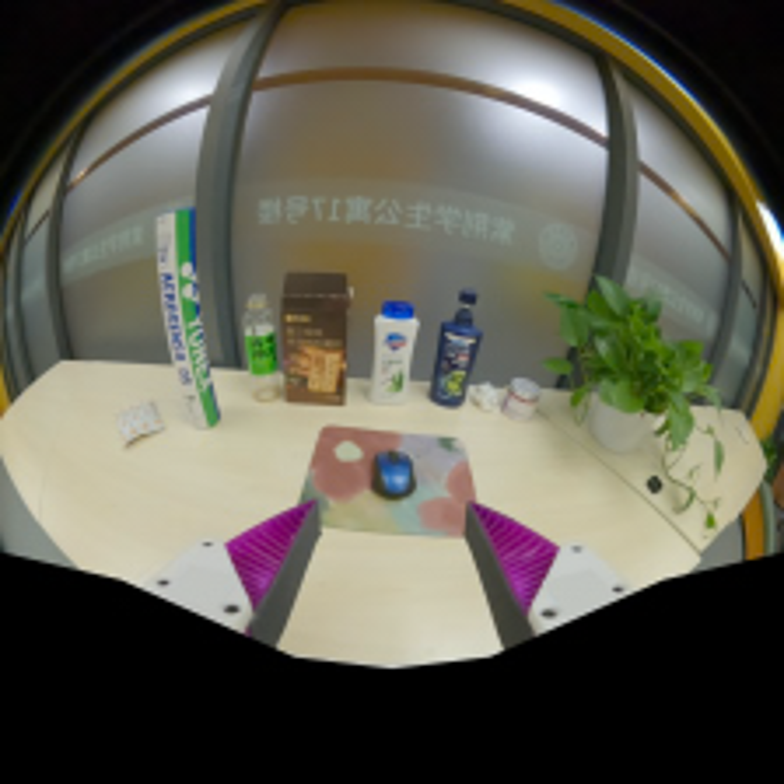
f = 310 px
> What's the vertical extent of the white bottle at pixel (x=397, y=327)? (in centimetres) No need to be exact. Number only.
20
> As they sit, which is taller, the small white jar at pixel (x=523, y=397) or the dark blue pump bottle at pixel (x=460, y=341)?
dark blue pump bottle
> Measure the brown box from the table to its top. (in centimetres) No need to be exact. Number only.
25
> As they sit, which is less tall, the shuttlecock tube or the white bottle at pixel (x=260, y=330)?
white bottle
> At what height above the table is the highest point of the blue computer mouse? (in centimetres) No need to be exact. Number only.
4
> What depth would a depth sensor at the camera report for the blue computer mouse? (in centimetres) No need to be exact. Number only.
42
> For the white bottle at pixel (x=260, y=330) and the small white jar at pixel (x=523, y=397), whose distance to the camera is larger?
small white jar
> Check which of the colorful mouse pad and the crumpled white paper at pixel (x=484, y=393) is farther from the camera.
crumpled white paper
